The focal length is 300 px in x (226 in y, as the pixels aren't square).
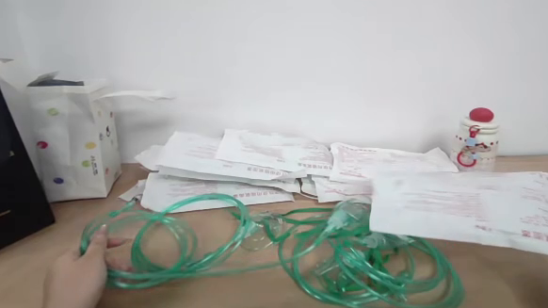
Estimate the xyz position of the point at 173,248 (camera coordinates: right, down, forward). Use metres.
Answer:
(-0.135, 0.160, 0.480)

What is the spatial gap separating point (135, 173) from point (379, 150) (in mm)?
524

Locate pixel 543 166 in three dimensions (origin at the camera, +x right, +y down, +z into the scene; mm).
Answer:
(589, 36, 647)

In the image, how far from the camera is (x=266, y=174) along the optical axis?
524 mm

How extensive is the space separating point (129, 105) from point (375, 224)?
0.576 meters

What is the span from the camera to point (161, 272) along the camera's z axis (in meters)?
0.426

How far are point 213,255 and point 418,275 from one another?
252 millimetres

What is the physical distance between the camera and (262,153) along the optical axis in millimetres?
556

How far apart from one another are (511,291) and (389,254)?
0.130 m

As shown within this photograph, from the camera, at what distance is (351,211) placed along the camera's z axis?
0.416 m

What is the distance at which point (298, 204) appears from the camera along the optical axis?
1.791 ft

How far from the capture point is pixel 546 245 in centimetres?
31.2

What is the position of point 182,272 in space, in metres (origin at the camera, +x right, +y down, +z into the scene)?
(-0.106, 0.175, 0.426)

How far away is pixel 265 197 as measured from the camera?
0.554 meters

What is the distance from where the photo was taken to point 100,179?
1.856 ft

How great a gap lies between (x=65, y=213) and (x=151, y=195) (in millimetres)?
139

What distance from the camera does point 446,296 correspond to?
1.258ft
